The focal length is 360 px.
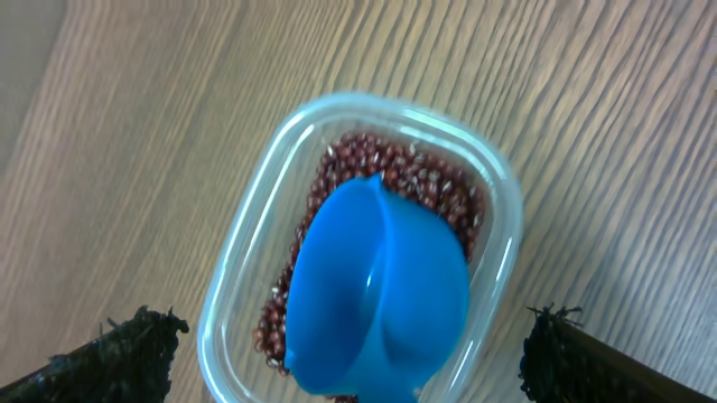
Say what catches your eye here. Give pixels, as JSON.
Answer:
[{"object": "clear tub", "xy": [242, 258]}, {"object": "blue scoop", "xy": [381, 279]}]

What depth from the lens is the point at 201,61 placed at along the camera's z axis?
270 millimetres

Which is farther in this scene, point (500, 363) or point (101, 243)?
point (101, 243)

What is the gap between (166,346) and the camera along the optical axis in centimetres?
9.1

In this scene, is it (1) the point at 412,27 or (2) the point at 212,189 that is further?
(2) the point at 212,189

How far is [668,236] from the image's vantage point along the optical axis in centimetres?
18.6

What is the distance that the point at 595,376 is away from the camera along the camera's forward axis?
72 millimetres

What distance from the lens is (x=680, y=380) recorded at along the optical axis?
0.18 meters

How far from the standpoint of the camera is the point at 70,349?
281mm

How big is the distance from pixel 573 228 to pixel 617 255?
2.5 centimetres

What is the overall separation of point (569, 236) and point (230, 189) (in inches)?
8.47

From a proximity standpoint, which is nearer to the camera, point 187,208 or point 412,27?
point 412,27

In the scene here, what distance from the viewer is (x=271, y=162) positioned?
0.545ft

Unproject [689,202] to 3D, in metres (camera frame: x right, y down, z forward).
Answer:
(0.172, 0.001, 0.185)

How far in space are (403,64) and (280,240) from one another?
0.437ft

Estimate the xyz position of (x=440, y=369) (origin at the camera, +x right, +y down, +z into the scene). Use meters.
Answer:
(0.034, 0.068, 0.144)

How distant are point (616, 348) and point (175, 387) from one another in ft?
0.91

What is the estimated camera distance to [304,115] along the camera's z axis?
0.16 m
